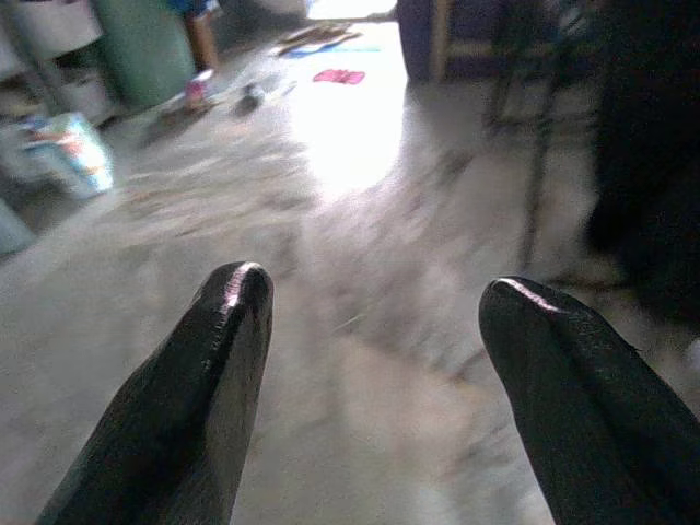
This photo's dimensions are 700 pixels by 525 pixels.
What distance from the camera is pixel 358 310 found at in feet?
3.350

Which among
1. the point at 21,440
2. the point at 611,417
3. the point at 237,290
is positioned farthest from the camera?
the point at 21,440

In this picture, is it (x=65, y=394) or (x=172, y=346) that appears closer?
(x=172, y=346)

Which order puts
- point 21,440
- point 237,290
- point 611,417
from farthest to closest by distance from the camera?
1. point 21,440
2. point 237,290
3. point 611,417

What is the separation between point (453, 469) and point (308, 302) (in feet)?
1.554

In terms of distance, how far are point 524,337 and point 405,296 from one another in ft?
3.167

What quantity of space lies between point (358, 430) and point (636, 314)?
647mm

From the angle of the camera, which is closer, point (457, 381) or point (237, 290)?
point (237, 290)

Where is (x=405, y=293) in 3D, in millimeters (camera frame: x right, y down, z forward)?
(123, 75, 1048)

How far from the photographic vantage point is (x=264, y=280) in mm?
93

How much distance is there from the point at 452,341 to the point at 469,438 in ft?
0.672

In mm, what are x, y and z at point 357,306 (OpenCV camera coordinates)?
(9, 104, 1029)

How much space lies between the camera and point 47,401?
0.906 metres

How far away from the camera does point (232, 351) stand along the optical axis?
68 mm

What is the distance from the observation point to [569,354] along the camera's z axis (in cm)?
6.8

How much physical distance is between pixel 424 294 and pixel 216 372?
0.999 m

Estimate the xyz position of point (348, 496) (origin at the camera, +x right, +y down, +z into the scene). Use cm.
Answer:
(-0.8, 40.1, 75.7)

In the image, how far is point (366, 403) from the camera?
86.7cm

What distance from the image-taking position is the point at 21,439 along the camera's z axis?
85.9 centimetres

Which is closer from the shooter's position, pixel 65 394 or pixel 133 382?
pixel 133 382

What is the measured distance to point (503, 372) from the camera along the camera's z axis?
3.66 inches

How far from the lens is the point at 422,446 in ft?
2.644

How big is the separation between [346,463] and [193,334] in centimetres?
80.7
